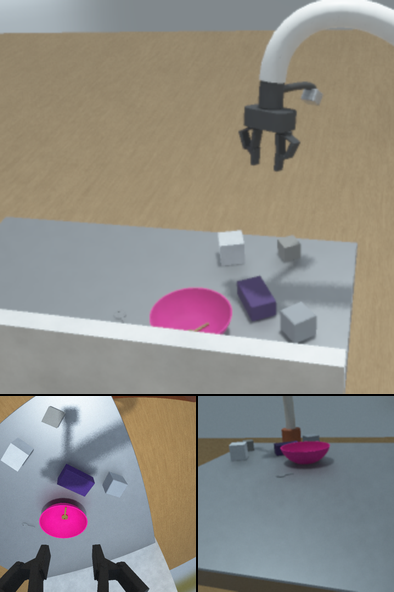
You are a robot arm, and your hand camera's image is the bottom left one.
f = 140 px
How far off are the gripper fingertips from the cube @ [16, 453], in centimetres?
Approx. 24.1 cm.

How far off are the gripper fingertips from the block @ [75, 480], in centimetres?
Approx. 23.3 cm.

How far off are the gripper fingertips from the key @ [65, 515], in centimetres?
Approx. 32.1 cm.

